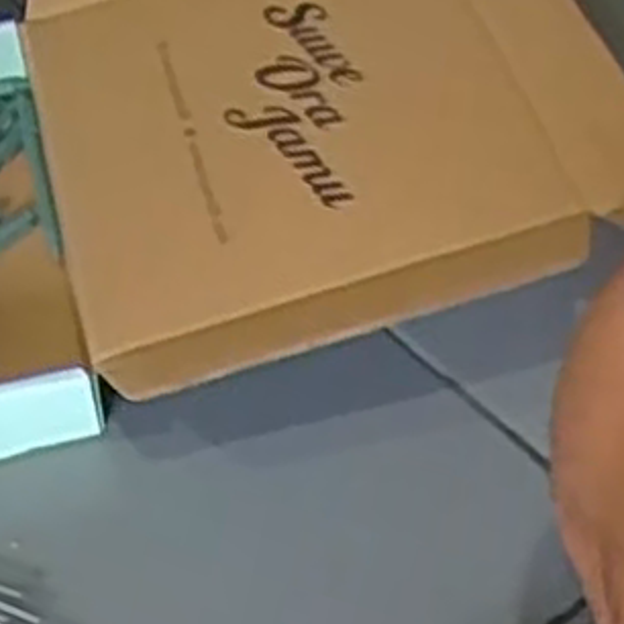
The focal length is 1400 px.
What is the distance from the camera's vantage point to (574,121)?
71.5 centimetres

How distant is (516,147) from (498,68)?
6.2cm

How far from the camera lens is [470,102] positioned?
746 mm

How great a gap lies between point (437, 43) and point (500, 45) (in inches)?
1.33

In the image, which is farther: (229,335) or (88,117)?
(88,117)

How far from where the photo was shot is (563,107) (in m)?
0.726

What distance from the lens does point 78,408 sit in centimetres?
68.6

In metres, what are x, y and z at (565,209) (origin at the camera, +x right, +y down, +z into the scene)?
(0.121, -0.049, 0.690)

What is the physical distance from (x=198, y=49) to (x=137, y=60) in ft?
0.120

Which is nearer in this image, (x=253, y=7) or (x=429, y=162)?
(x=429, y=162)

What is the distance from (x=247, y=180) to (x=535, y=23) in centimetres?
17.7

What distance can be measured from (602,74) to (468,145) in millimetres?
79

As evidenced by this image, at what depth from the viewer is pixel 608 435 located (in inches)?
17.83

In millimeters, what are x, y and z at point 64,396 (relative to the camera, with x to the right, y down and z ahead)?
(-122, 41, 680)

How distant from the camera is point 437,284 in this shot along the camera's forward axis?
2.167ft

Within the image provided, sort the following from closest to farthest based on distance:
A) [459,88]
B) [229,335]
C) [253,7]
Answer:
1. [229,335]
2. [459,88]
3. [253,7]

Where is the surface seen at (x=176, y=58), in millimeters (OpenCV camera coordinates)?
(-79, -148, 816)

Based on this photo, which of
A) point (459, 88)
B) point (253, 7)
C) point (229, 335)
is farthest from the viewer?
point (253, 7)

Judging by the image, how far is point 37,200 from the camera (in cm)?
80.6

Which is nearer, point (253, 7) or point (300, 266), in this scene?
point (300, 266)

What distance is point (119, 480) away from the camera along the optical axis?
0.697 meters

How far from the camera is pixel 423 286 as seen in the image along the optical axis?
0.663 meters

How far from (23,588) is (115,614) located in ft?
0.153
